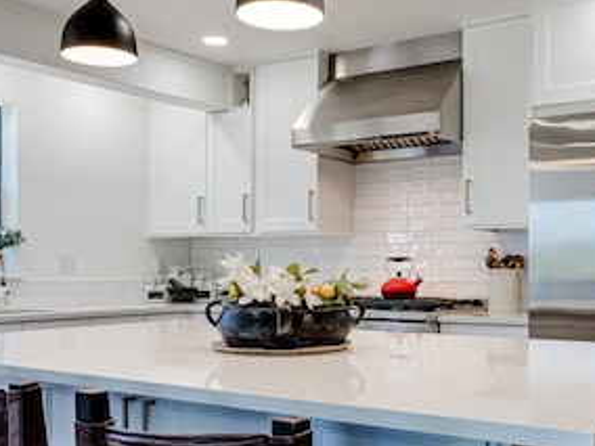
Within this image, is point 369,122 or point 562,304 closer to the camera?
point 562,304

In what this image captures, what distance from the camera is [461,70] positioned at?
422 cm

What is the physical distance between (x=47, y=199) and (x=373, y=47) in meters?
2.21

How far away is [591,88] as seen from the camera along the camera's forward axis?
3.45 metres

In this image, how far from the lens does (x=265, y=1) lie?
7.31 ft

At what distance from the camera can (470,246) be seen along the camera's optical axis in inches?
181

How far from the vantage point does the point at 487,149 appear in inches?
160

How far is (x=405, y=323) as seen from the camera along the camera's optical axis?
13.1 feet

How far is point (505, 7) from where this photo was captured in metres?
3.89

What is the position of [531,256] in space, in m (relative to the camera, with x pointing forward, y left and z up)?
(3.57, -1.09, -0.16)

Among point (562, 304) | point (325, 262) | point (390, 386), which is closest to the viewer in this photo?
point (390, 386)

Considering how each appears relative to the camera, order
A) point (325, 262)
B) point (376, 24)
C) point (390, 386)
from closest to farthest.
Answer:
point (390, 386), point (376, 24), point (325, 262)

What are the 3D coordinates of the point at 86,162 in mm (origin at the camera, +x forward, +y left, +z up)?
(5236, 1357, 386)

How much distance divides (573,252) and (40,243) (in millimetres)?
3182

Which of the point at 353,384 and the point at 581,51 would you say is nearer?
the point at 353,384

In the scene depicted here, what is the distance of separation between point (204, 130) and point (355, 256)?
1328 millimetres

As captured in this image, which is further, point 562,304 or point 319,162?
point 319,162

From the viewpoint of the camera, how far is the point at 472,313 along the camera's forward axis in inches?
161

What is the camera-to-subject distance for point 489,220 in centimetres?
408

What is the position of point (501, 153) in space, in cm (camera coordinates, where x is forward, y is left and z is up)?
(401, -106, 36)

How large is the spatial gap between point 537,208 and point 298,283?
1.83 meters

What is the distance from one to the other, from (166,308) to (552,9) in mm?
2806

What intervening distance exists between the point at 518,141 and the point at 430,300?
0.98 metres
